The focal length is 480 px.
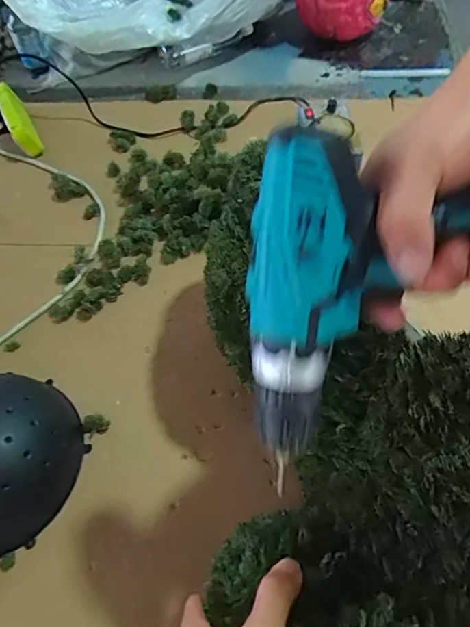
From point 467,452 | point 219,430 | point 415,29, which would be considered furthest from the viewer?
point 415,29

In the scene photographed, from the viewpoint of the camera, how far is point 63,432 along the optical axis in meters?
0.562

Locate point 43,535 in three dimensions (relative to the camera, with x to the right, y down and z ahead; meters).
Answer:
(-0.208, 0.240, 0.544)

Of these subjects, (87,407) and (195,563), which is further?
(87,407)

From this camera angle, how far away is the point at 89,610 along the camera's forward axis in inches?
19.66

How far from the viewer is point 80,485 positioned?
0.569 metres

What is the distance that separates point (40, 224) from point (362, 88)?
0.674 m

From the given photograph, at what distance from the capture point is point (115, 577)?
0.513 metres

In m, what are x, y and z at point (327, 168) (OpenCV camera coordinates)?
(0.047, -0.075, 0.244)

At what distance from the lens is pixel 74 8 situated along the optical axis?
3.037 feet

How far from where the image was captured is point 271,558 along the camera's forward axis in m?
0.373

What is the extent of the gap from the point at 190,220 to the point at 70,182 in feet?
0.839

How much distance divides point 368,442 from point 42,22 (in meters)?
0.934

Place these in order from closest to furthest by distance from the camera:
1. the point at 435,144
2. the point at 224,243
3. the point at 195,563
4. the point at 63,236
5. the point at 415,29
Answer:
the point at 435,144
the point at 224,243
the point at 195,563
the point at 63,236
the point at 415,29

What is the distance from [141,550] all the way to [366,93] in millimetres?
882

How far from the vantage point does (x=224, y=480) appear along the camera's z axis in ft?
1.853

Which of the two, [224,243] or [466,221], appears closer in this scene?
[466,221]

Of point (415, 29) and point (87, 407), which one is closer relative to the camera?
point (87, 407)

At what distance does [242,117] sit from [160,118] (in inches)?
7.24

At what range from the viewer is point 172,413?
611 millimetres

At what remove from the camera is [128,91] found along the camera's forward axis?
3.324 feet

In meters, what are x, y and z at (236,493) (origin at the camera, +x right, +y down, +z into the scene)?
(0.002, 0.203, 0.557)

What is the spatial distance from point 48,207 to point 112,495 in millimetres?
505
